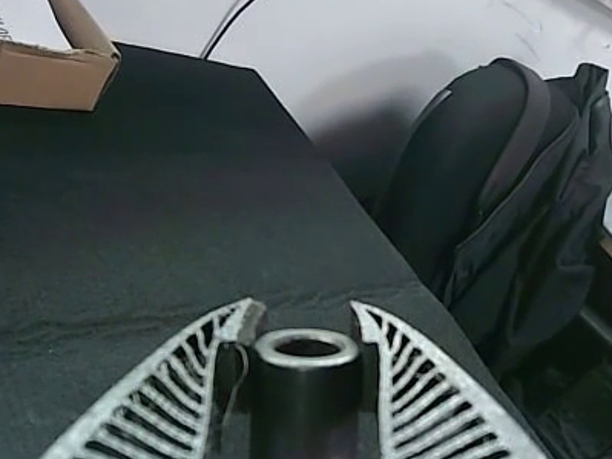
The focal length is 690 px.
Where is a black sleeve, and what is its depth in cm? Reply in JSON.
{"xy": [304, 432], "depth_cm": 11.7}
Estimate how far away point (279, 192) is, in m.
0.60
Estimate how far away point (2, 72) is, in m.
0.44
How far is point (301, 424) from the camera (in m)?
0.12
